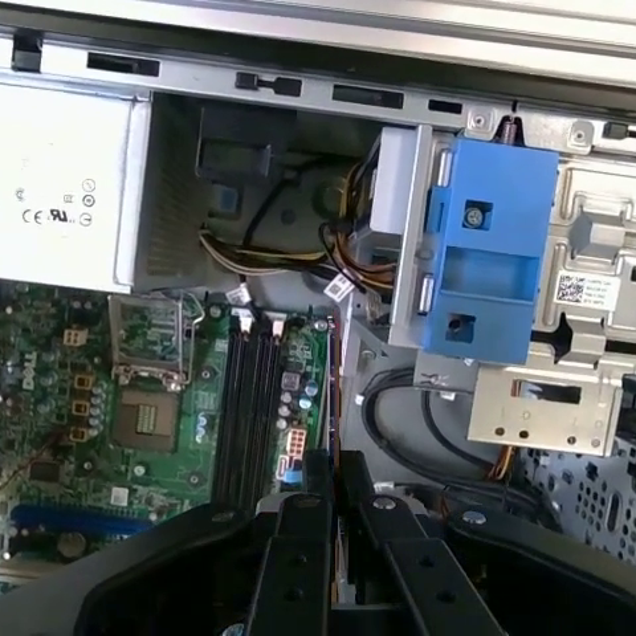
Question: As a diptych made by cutting this image in two, which panel omits the part of the motherboard seen at column 133, row 400, left or right?
Answer: Right.

Question: Suppose I mirror this picture across its vertical axis. Would the blue drive bracket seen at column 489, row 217 then appear on the left or right?
Answer: Left.

Question: Of the two upright gridlines in a rule-of-thirds overlay, which one, right or left, is more distant from the motherboard seen at column 133, row 400?
Answer: Right.

